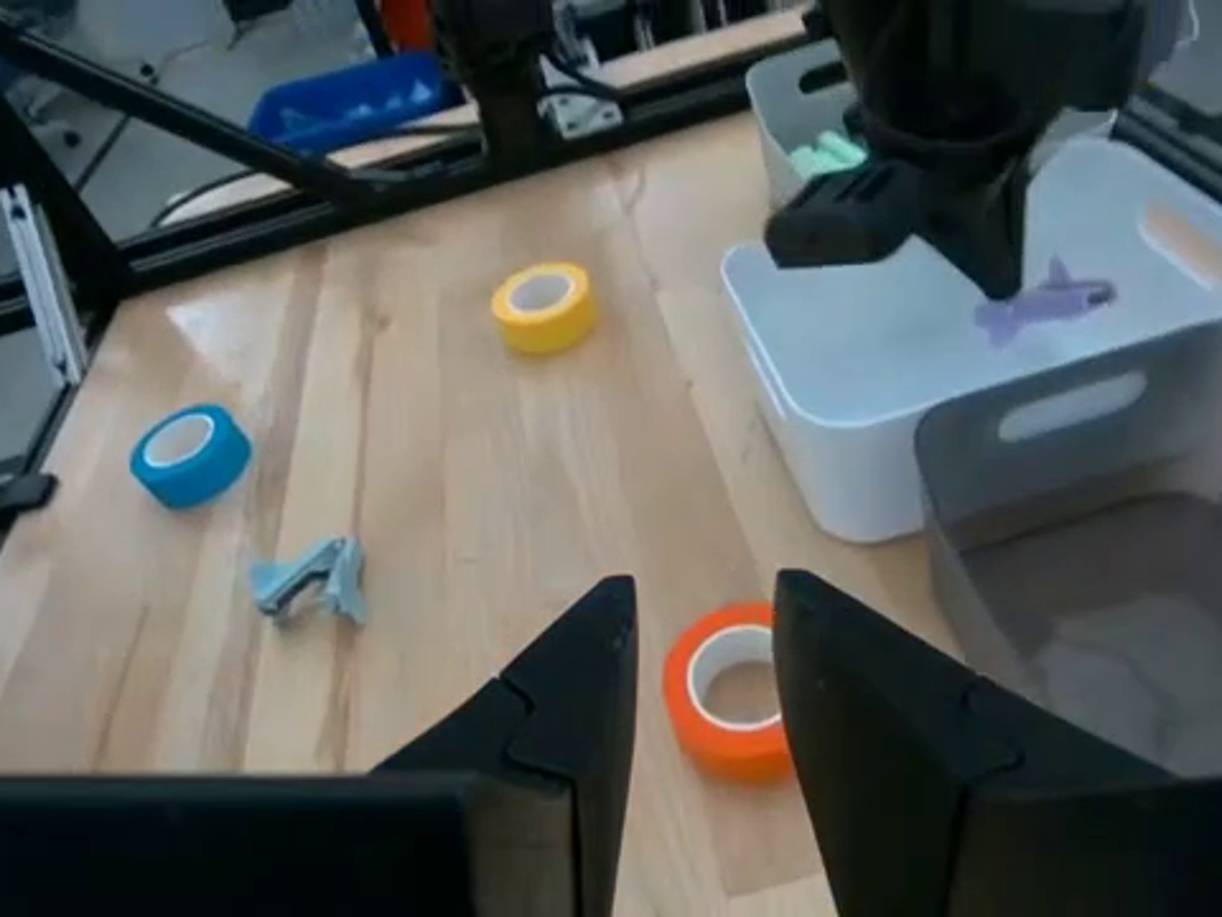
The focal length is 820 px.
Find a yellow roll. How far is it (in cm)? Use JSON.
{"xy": [543, 296], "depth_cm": 51.0}
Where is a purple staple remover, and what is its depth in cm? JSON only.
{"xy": [1062, 301], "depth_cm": 41.1}
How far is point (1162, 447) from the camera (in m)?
0.32
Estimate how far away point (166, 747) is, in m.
0.36
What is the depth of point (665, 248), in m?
0.55
